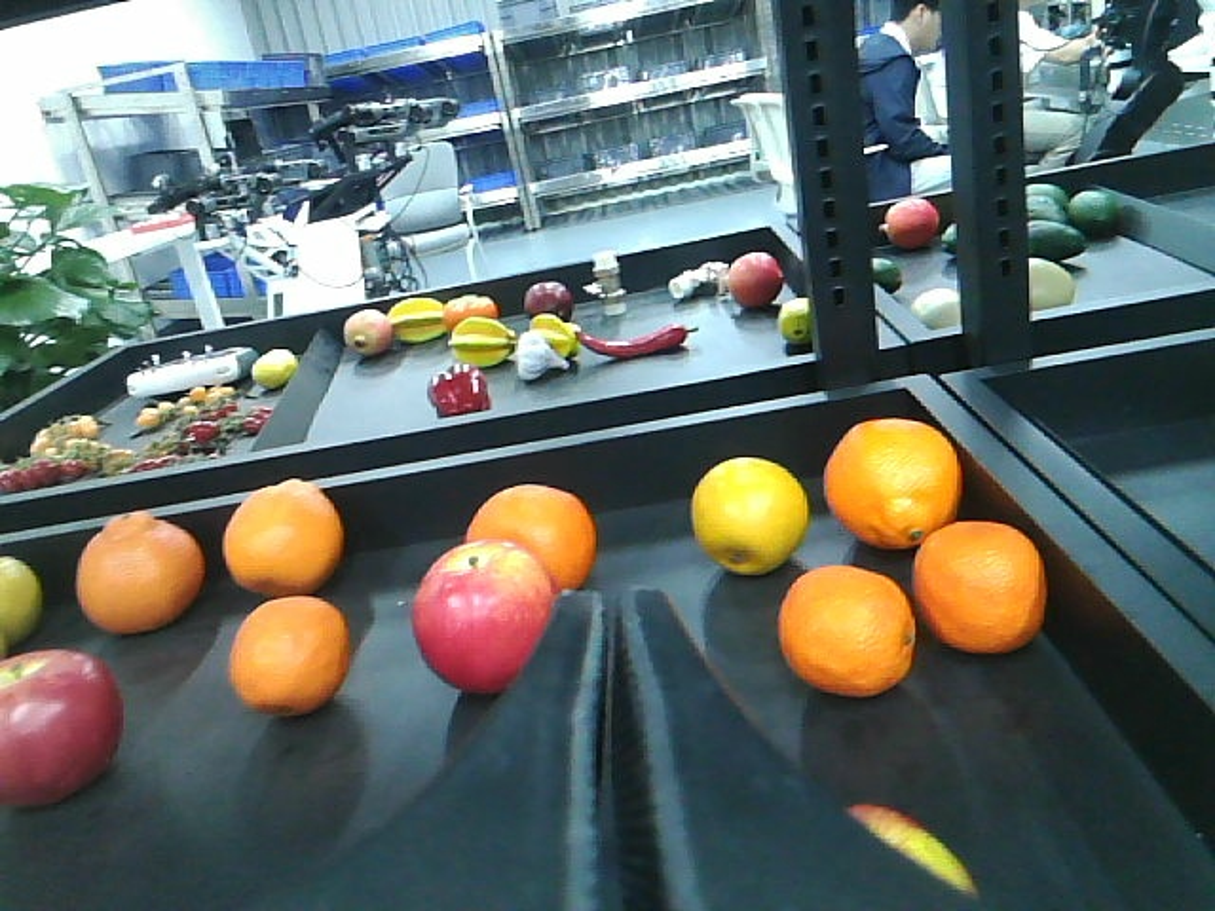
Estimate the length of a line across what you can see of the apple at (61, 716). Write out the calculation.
Real span ≈ 9.1 cm
Endpoints: (61, 650), (61, 799)
Span in pixels = 799 - 650 = 149 px
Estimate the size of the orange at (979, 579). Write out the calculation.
Real span ≈ 7.4 cm
Endpoints: (979, 522), (979, 651)
Span in pixels = 651 - 522 = 129 px
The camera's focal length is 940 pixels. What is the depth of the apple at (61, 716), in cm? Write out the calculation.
Distance from the camera = focal length * real span / span in pixels = 940 * 9.1 / 149 = 57.4 cm
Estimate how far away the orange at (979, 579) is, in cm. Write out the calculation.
Distance from the camera = focal length * real span / span in pixels = 940 * 7.4 / 129 = 53.9 cm
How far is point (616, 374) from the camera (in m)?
1.191
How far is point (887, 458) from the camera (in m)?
0.652
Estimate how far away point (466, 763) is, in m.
0.078
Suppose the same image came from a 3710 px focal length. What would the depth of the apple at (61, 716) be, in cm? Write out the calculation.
Distance from the camera = focal length * real span / span in pixels = 3710 * 9.1 / 149 = 226.6 cm
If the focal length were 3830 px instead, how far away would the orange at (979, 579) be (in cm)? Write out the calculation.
Distance from the camera = focal length * real span / span in pixels = 3830 * 7.4 / 129 = 219.7 cm
